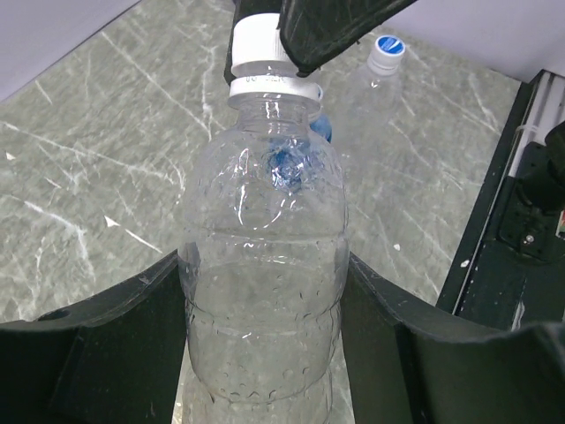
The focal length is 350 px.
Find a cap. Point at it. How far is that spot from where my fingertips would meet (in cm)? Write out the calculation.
Where the fingertips would meet: pixel (267, 255), depth ≈ 14.9 cm
Cap: pixel (385, 57), depth ≈ 32.4 cm
Forward = object depth − fingertip depth = 32.4 − 14.9 = 17.5 cm
Right of the fingertips ≈ 10.4 cm
Down from the fingertips ≈ -16.5 cm
Total distance = √(forward² + right² + down²) = √(17.5² + 10.4² + (-16.5)²) = 26.2 cm
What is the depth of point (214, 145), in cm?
11.5
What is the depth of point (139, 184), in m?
0.489
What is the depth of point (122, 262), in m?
0.436
